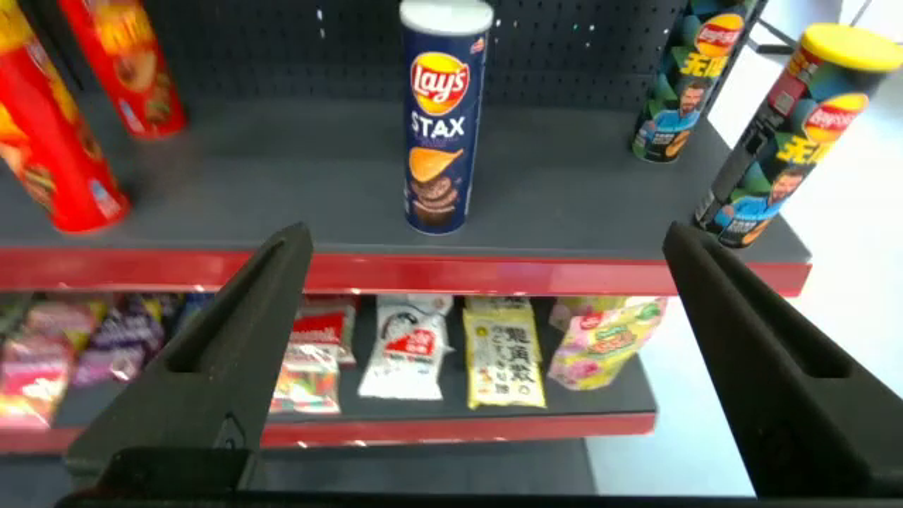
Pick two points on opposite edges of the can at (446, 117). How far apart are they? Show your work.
Physical size ~ 6.0 cm
Edges: (405, 117), (479, 117)
Size in the image = 479 - 405 = 74 px
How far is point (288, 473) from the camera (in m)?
1.08
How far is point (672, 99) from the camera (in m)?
0.54
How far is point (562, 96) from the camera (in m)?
0.67
